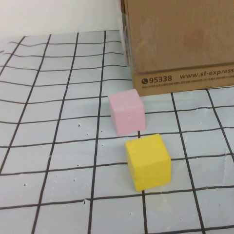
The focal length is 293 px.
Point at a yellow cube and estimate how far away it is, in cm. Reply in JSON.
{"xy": [148, 161], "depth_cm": 26.3}
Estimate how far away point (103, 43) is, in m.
0.517
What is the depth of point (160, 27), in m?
0.329
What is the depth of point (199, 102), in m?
0.383
